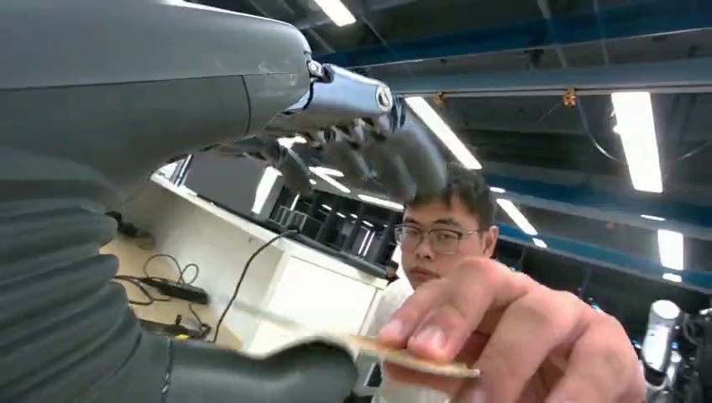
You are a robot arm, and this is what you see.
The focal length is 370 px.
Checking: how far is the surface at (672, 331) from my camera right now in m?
about 1.48m

